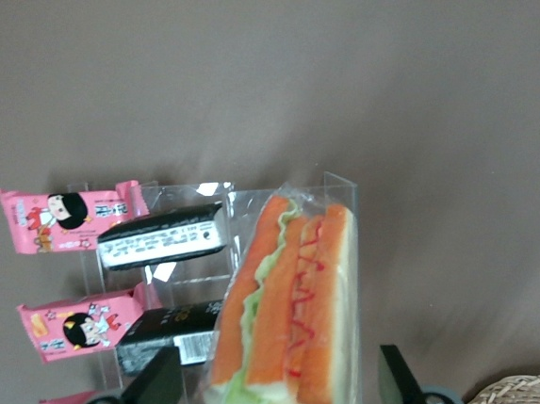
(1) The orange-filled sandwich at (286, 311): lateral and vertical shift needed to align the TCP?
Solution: 0.3 centimetres to the right and 2.3 centimetres up
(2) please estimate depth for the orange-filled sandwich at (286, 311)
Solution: About 13.8 centimetres
